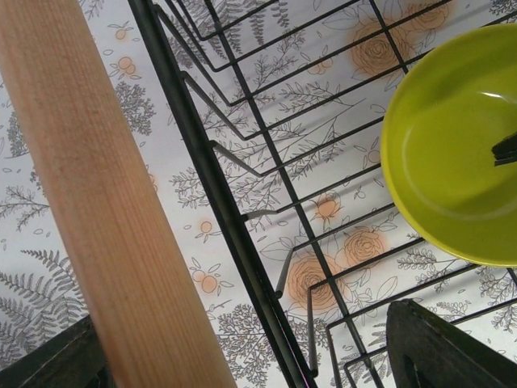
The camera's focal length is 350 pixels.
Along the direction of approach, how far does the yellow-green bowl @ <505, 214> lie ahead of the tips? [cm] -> 10.0 cm
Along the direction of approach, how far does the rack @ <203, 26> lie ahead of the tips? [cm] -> 22.7 cm
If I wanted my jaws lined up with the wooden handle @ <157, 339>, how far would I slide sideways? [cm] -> 1.9 cm left
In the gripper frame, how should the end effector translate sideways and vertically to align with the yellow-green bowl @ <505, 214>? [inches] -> 5.5 in right, 0.8 in down
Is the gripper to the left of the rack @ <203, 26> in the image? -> no
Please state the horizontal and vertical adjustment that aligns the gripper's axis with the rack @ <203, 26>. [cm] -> 4.2 cm left, 7.5 cm up
